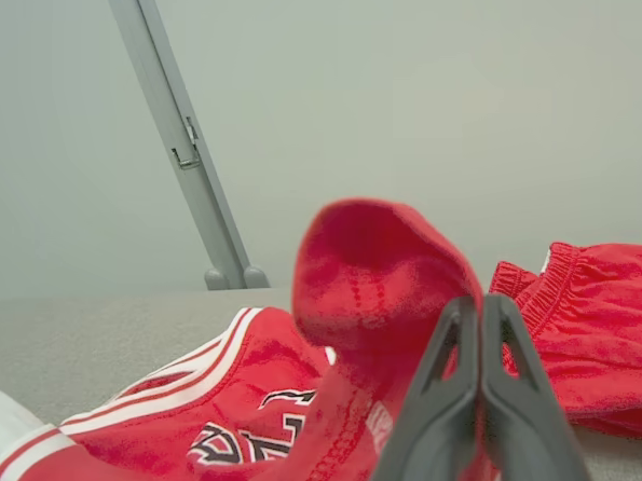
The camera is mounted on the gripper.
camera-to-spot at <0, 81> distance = 0.968m
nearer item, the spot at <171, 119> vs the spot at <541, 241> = the spot at <541, 241>
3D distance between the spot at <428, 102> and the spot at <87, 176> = 0.588m
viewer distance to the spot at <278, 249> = 0.905m
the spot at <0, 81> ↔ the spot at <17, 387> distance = 0.662m
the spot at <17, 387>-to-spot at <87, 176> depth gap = 0.513m
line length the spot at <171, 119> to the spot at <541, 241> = 0.573m
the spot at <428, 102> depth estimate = 0.693m
